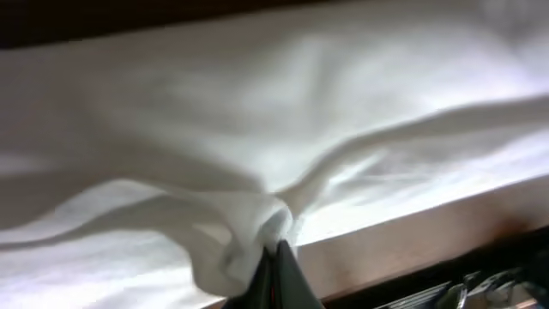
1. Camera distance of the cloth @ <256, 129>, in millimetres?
118 mm
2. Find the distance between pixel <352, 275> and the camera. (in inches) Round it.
10 in
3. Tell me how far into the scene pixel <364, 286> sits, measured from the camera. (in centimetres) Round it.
28 cm
